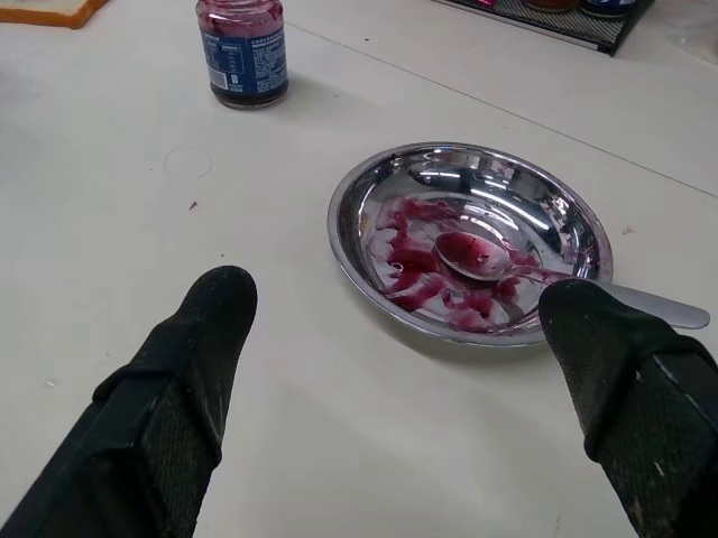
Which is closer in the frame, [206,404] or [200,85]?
[206,404]

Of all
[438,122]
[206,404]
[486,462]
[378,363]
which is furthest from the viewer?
[438,122]

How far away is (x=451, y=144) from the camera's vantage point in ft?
0.887

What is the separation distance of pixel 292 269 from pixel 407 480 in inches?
4.49

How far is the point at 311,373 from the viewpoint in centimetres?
19.3

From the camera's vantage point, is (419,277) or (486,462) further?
(419,277)

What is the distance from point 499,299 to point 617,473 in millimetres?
146

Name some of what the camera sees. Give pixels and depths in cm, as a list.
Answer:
- spoon [482,256]: 23.8 cm

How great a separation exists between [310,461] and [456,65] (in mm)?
354

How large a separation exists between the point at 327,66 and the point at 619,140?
9.39 inches

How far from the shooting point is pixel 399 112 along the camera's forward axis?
1.094 feet

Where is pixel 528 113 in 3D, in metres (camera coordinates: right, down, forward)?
(0.137, -0.123, 0.343)

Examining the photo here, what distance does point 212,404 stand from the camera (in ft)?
0.249

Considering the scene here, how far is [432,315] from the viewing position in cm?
21.0

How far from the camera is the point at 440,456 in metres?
0.173

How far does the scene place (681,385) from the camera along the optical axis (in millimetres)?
61

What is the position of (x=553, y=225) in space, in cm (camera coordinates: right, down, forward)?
(10.9, -2.4, 23.9)

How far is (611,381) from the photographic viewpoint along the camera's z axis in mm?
74
